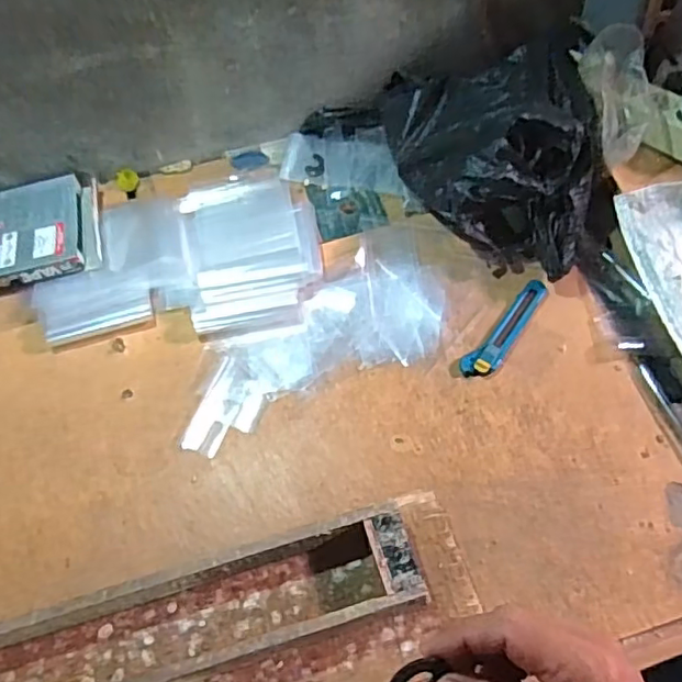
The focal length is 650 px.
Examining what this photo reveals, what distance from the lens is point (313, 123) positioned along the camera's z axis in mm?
865

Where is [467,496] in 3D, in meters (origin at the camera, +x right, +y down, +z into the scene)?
(0.120, 0.149, 0.605)

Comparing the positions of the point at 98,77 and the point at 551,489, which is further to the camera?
the point at 98,77

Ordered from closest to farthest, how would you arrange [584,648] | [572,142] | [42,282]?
[584,648], [572,142], [42,282]

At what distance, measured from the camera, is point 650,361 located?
699mm

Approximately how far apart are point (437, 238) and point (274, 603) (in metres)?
0.452

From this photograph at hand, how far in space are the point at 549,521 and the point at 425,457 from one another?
0.130 metres

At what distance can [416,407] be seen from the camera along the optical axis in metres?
0.662

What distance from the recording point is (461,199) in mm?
715

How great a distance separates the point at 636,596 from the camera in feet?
1.774

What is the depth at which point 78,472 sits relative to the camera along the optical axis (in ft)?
2.149

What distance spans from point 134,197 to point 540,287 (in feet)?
1.708

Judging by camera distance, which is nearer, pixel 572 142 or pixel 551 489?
pixel 551 489

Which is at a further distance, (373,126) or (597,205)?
(373,126)

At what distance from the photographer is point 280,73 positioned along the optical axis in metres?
0.799

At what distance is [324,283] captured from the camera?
0.754 meters

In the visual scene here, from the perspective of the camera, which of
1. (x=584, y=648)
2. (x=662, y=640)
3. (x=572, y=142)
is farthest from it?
(x=572, y=142)

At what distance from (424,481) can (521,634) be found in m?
0.335

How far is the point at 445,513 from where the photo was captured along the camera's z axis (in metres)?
0.587

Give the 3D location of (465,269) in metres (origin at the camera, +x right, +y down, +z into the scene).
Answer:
(0.143, -0.080, 0.752)

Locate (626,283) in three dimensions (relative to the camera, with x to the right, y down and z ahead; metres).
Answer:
(0.325, -0.064, 0.736)

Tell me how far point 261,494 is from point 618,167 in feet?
1.771

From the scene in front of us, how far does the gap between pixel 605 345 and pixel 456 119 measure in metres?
0.309
